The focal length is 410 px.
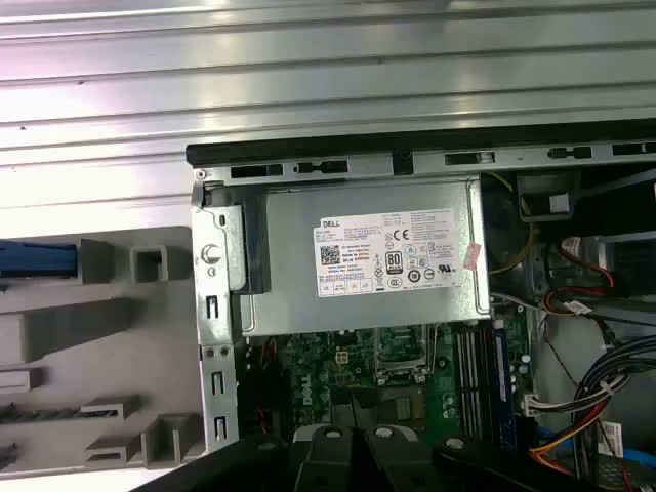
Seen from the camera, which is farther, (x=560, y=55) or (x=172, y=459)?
(x=560, y=55)

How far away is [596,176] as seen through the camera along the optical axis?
0.286 m

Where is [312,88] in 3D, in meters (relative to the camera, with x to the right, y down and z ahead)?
(-0.013, -0.154, 0.385)

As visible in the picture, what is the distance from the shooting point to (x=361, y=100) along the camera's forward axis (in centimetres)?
38.6

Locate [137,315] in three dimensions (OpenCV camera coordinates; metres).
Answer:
(-0.169, 0.058, 0.364)

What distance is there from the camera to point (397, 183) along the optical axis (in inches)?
8.72

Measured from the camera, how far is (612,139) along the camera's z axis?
217 millimetres

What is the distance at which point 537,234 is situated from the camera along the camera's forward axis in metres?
0.321

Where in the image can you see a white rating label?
(395, 254)

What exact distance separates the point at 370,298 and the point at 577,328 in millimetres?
273

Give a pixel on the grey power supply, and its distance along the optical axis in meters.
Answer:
(290, 256), 0.219 meters

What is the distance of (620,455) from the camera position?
311 millimetres

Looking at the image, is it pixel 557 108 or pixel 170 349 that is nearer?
pixel 170 349

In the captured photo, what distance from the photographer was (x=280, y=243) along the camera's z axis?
0.219 m

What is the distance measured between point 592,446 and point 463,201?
0.787ft

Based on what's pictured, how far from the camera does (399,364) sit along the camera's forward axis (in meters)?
0.352

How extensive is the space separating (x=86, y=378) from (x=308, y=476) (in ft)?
1.148

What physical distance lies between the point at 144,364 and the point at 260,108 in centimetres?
25.8

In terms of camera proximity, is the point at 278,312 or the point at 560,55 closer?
the point at 278,312
